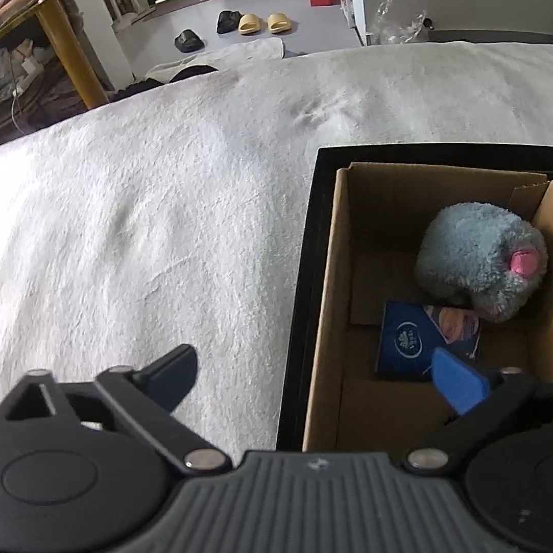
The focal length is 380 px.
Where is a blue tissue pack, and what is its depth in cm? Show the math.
Location: (413, 331)
Edge pixels: (424, 379), (433, 305)
Span in pixels = sqrt((433 - 424)^2 + (379 - 305)^2) = 75 px
Actual span: about 5.0 cm
Distance from the camera = focal length * actual span / span in pixels = 380 * 5.0 / 75 = 25.3 cm
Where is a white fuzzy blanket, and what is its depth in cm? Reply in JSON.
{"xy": [121, 234], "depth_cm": 39.6}
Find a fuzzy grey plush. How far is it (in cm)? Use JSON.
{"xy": [470, 243], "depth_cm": 21.5}
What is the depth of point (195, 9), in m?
2.057
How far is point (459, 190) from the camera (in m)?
0.243
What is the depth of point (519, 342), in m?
0.246
